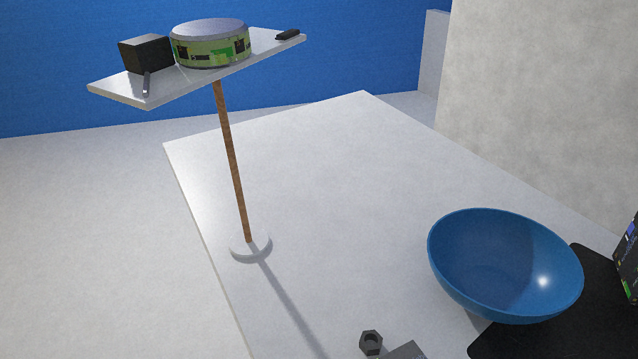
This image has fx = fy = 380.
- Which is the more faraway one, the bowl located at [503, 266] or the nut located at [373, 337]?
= bowl
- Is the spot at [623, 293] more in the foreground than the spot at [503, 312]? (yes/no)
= No.
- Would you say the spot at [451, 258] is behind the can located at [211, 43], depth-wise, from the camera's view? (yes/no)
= Yes.
